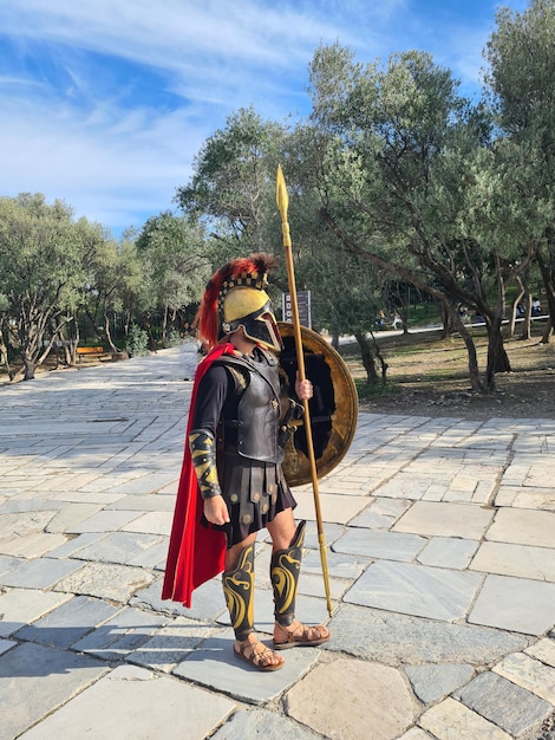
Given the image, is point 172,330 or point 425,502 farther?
point 172,330

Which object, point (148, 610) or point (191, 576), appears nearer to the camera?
point (191, 576)

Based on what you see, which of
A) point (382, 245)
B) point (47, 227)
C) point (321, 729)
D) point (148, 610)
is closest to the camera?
point (321, 729)

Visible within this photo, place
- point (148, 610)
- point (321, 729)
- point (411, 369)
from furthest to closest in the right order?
1. point (411, 369)
2. point (148, 610)
3. point (321, 729)

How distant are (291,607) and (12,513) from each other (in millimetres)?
3451

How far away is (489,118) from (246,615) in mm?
10208

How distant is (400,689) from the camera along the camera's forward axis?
2326 millimetres

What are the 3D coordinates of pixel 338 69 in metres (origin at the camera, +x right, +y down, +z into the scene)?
(1.14, -5.63, 10.48)

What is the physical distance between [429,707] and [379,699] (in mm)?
195

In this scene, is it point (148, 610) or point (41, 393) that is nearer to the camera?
point (148, 610)

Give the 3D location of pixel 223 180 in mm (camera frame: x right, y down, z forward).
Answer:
(-1675, -5909, 17438)

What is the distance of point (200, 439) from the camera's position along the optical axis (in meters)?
2.30

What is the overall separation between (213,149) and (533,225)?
37.3 ft

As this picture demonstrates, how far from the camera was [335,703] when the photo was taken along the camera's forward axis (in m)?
2.25

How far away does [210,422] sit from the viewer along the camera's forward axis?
2328 millimetres

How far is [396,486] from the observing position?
5.22 metres

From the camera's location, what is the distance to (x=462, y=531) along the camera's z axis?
401 centimetres

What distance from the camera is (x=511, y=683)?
2.33 meters

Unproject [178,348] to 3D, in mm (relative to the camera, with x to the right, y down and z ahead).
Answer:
(-5928, -1313, 33625)

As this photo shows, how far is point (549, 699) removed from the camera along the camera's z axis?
7.27ft

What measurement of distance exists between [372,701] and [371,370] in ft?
35.8

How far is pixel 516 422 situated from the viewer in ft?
26.3

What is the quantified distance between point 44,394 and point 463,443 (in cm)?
1077
